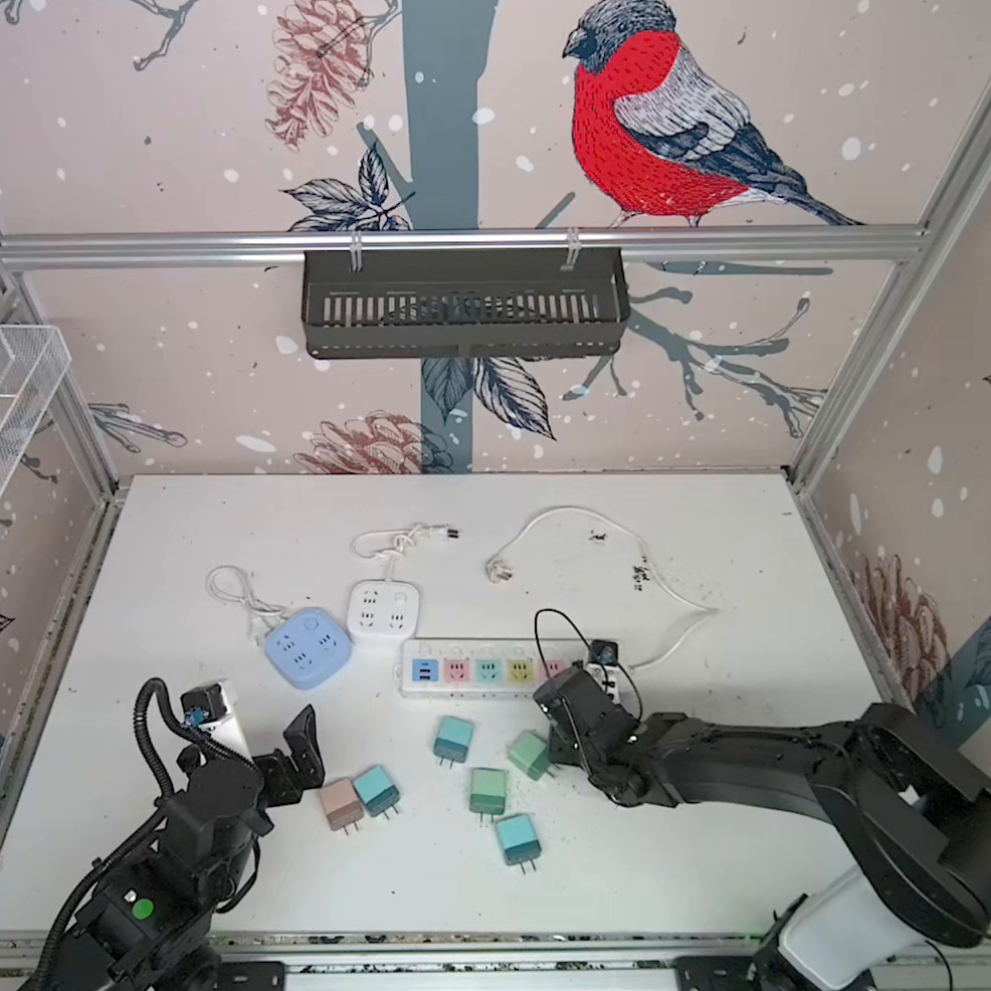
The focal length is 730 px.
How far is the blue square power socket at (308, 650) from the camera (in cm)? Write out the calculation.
True size ≈ 10.4 cm
Edges: (281, 677), (335, 622)
Size in the image = √((335 - 281)² + (677 - 622)²) = 77 px
Depth = focal length · true size / size in the image = 730 · 10.4 / 77 = 98.6 cm
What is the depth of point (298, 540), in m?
1.150
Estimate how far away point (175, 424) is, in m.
1.203
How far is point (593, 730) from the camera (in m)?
0.723
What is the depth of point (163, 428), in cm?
120.8
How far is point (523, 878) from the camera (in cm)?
82.0
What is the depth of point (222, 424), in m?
1.206
